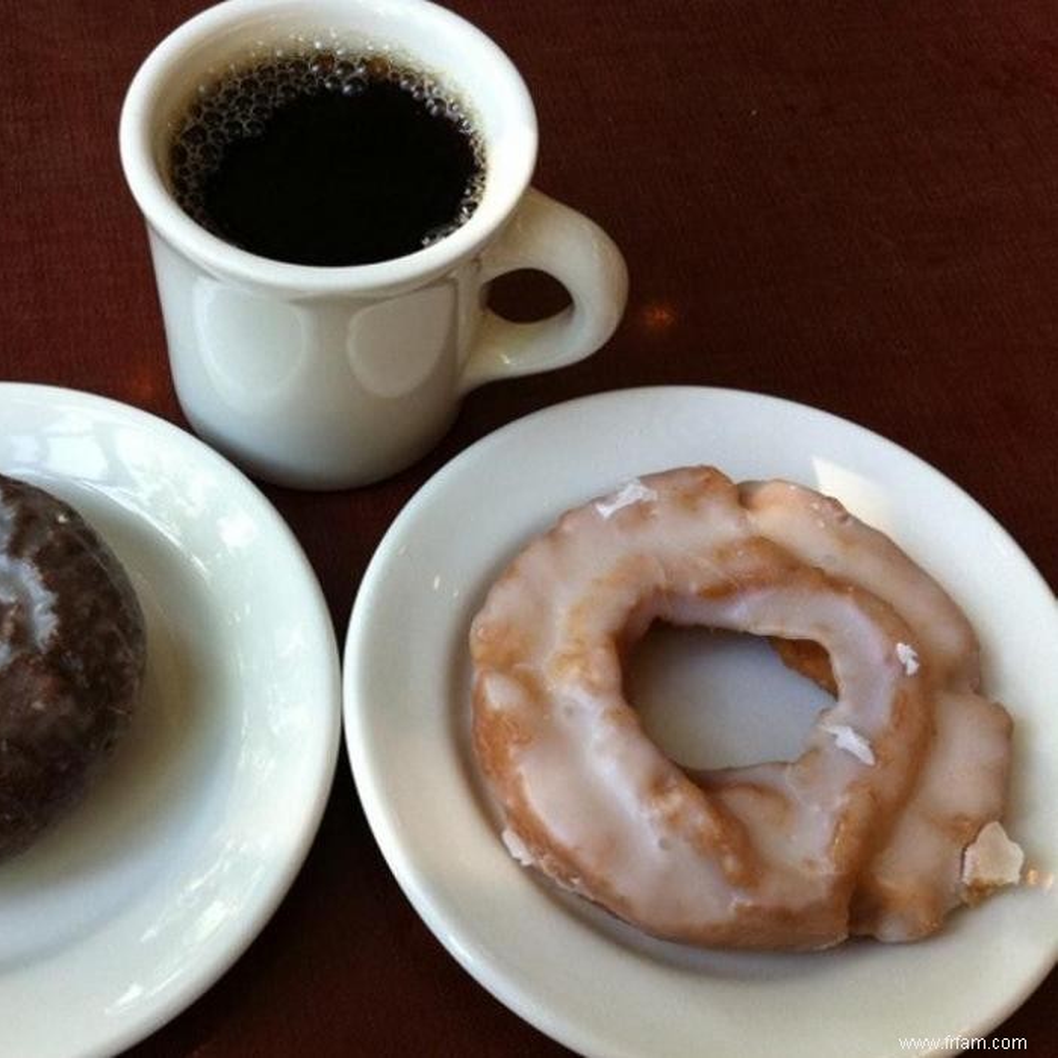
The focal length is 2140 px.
Would you mind estimating how wide the mug handle at (566, 265) is?
(A) 4.5 centimeters
(B) 1.8 centimeters
(C) 2.9 centimeters
(D) 1.2 centimeters
(C)
Would you mind estimating how wide the glazed cruller donut at (753, 821) is?
(A) 10.5 centimeters
(B) 14.9 centimeters
(C) 7.4 centimeters
(D) 5.2 centimeters
(A)
How far does the black coffee at (327, 161) lie from the point of view of this shot?
(A) 25.7 centimeters
(B) 41.9 centimeters
(B)
What would the black coffee at (327, 161) measure tip to tip?
(A) 2.7 centimeters
(B) 1.2 centimeters
(C) 6.0 centimeters
(C)
